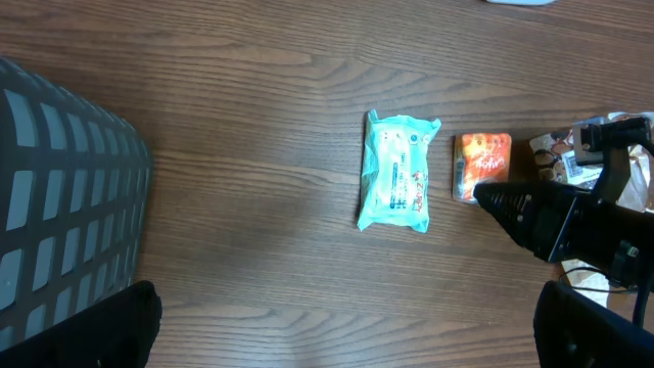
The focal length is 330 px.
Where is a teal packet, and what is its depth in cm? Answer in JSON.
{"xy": [401, 134], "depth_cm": 35.3}
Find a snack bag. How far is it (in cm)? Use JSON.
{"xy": [482, 148], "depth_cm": 35.7}
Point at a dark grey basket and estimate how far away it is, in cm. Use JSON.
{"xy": [76, 157], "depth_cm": 17.8}
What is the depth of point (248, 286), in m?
0.370
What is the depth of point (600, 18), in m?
0.394
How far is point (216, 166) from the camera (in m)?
0.358
